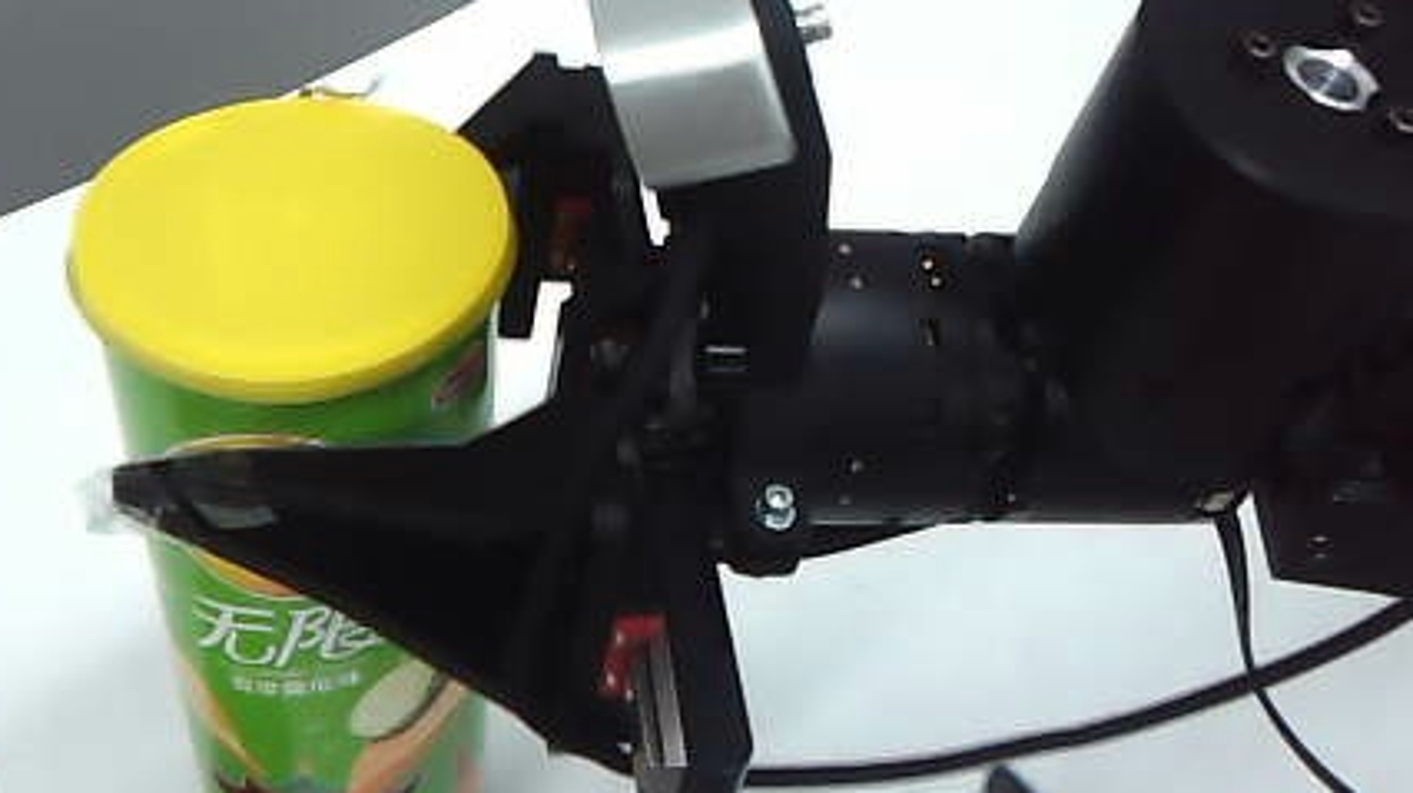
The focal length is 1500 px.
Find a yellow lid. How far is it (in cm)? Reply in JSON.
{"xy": [293, 247], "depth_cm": 23.9}
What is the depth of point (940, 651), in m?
0.44
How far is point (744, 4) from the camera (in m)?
0.21
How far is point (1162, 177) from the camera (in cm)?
22.3
